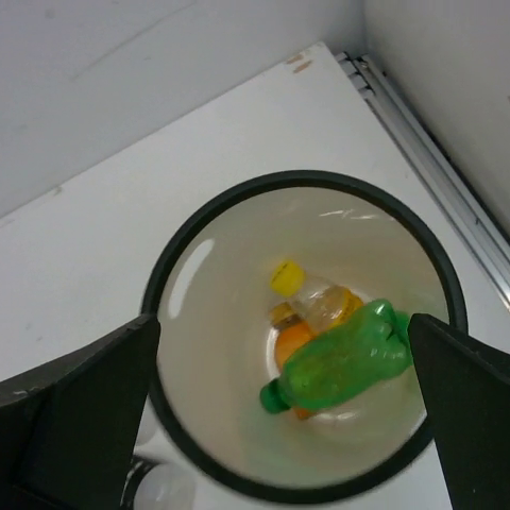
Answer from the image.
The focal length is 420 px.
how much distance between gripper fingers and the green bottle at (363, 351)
17.6 cm.
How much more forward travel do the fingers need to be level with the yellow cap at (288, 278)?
13.5 cm.
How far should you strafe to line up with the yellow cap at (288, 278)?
Right: 0.4 cm.
